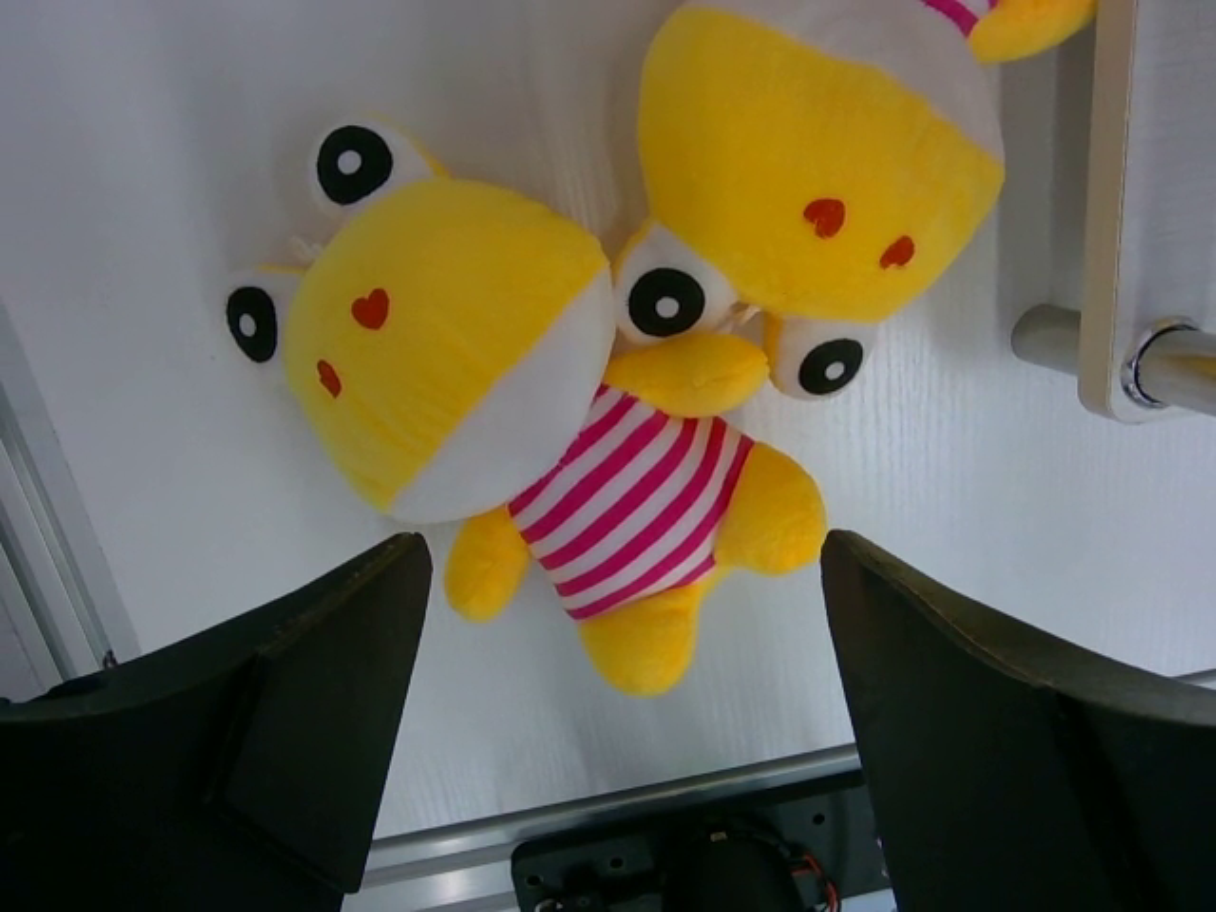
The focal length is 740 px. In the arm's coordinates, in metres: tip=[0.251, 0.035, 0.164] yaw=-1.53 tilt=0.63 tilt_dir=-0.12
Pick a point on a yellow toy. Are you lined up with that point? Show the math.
Yellow toy: at (572, 447)
Spot straight below the gripper: (595, 451)
Error right in the picture ~ -0.007 m
Error up in the picture ~ 0.001 m
Picture right, in the arm's axes = (cos(yaw), sin(yaw)) = (cos(-1.53), sin(-1.53)) = (0.041, -0.999)
Picture up, in the arm's axes = (-sin(yaw), cos(yaw)) = (0.999, 0.041)
Move = error right * picture right + error up * picture up = -0.007 * (0.041, -0.999) + 0.001 * (0.999, 0.041) = (0.001, 0.007) m
Goal = tip + move = (0.251, 0.035) + (0.001, 0.007) = (0.252, 0.042) m
Distance to move = sqrt(0.001**2 + 0.007**2) = 0.007 m
Lined up (within 0.02 m)? 0.007 < 0.02, so yes
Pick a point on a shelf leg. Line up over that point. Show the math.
Shelf leg: at (1064, 341)
Spot straight below the gripper: (595, 451)
Error right in the picture ~ 0.183 m
Error up in the picture ~ 0.026 m
Picture right, in the arm's axes = (cos(yaw), sin(yaw)) = (cos(-1.53), sin(-1.53)) = (0.041, -0.999)
Picture up, in the arm's axes = (-sin(yaw), cos(yaw)) = (0.999, 0.041)
Move = error right * picture right + error up * picture up = 0.183 * (0.041, -0.999) + 0.026 * (0.999, 0.041) = (0.033, -0.182) m
Goal = tip + move = (0.251, 0.035) + (0.033, -0.182) = (0.284, -0.147) m
Distance to move = sqrt(0.033**2 + (-0.182)**2) = 0.185 m
Already lined up (within 0.02 m)? 0.185 >= 0.02, so no
